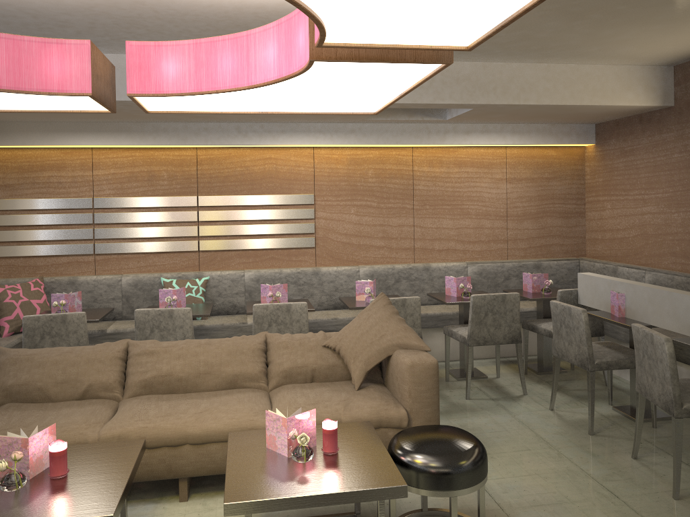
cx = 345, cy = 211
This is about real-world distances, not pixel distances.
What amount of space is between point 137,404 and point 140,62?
178 centimetres

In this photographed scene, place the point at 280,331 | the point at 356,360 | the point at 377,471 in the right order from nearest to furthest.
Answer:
the point at 377,471 → the point at 356,360 → the point at 280,331

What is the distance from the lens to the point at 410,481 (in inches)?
93.5

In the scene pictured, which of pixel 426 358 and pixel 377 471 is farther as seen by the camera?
pixel 426 358

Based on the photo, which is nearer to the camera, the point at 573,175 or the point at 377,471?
the point at 377,471

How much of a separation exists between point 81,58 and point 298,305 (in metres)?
2.26

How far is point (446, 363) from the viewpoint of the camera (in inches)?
187

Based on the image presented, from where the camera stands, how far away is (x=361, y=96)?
2.60m

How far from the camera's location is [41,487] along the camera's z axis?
2204 millimetres

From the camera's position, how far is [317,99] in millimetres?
2641

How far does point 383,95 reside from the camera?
2575 millimetres

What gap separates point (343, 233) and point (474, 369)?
1705 millimetres

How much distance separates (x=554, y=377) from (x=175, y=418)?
8.25 ft

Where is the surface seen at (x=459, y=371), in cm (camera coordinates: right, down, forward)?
(96, 133, 497)

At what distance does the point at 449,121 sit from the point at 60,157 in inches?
137

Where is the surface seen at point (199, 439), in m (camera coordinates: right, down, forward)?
(-0.70, 1.10, 2.86)

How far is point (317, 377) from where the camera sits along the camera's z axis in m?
3.43

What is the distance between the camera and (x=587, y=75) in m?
4.68

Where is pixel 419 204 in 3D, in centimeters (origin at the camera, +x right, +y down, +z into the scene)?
(72, -7, 580)

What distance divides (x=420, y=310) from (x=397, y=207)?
1.67m

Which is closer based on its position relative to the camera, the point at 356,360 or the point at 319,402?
the point at 319,402

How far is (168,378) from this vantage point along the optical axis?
129 inches

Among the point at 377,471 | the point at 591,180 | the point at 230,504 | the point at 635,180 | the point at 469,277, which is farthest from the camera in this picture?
the point at 591,180
